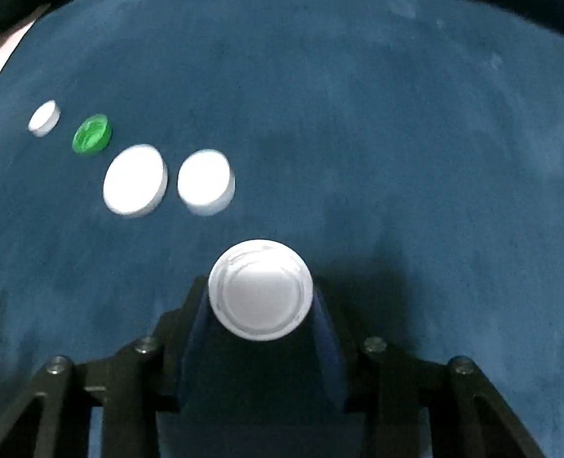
Operator: Checking: how far is the spot at pixel (x=67, y=370) from my camera right now? Answer in centimetres.
Robot: Approximately 6.2 centimeters.
Operator: Checking: how far is the spot at pixel (x=43, y=335) from my camera right now? Answer in centimetres.
Robot: Approximately 13.1 centimeters.
Operator: Please tell me the depth of the spot at pixel (x=423, y=374) as seen from the camera. Answer in centimetres.
Robot: Approximately 7.5 centimeters.
Operator: Measure the straight-line distance from the spot at pixel (x=423, y=374) to the spot at pixel (x=139, y=178). Answer in centimetres.
Robot: Approximately 16.2 centimeters.
Operator: I want to know how far the spot at pixel (x=139, y=178) is from the camera. Answer in centimetres.
Robot: Approximately 15.5 centimeters.
Operator: Let me know the depth of the spot at pixel (x=294, y=34). Answer in centimetres.
Robot: Approximately 21.3 centimeters.
Operator: Is the gap between the camera and the spot at pixel (x=412, y=152) smaller than 10 centimeters? Return a boolean.
Robot: False
Operator: I'd like the distance from the camera to the spot at pixel (x=272, y=165). Answer in centimetres.
Robot: Approximately 16.5 centimeters.
